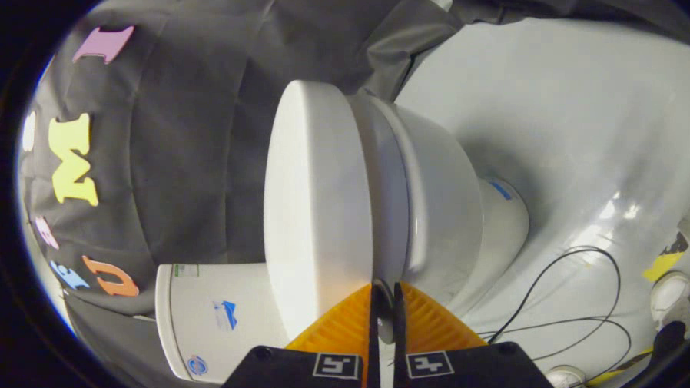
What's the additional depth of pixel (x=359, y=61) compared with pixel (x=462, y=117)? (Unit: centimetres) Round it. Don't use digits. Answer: Twenty-two centimetres.
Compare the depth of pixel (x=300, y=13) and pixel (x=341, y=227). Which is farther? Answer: Pixel (x=300, y=13).
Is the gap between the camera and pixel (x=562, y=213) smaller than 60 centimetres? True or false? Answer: True.
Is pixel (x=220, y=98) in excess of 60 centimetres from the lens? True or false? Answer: True.
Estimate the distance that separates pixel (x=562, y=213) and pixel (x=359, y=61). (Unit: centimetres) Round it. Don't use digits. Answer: Eighty-five centimetres.
